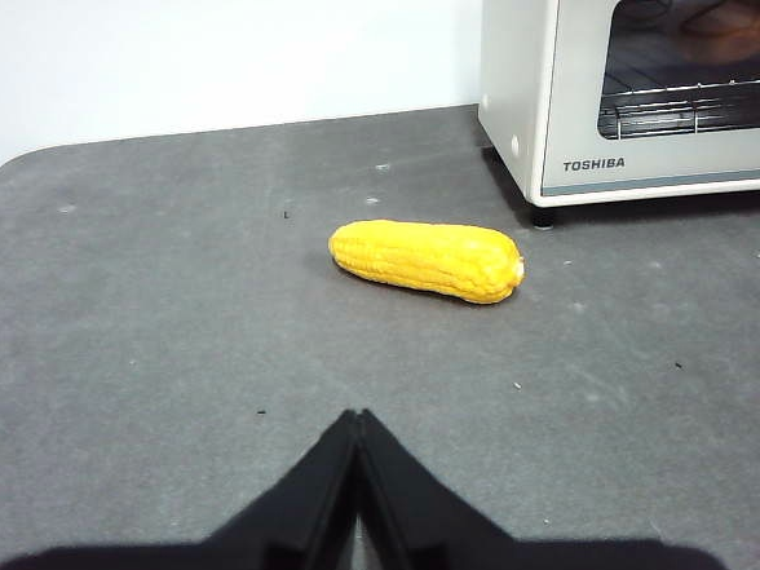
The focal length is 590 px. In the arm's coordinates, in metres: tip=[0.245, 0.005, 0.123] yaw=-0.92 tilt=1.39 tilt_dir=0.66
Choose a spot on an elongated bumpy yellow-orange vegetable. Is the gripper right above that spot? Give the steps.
Elongated bumpy yellow-orange vegetable: at (473, 264)
Going straight down, the gripper lands: below the picture
Offset right in the picture ≈ 0.064 m
Offset up in the picture ≈ 0.218 m
Picture right, in the arm's axes = (cos(yaw), sin(yaw)) = (cos(-0.92), sin(-0.92)) = (0.606, -0.796)
Picture up, in the arm's axes = (-sin(yaw), cos(yaw)) = (0.796, 0.606)
Move = offset right × picture right + offset up × picture up = 0.064 × (0.606, -0.796) + 0.218 × (0.796, 0.606) = (0.212, 0.081) m
New position = tip + move = (0.245, 0.005) + (0.212, 0.081) = (0.457, 0.086) m
Distance to move = √(0.212² + 0.081²) = 0.227 m
Lined up (within 0.02 m)? 0.227 ≥ 0.02, so no
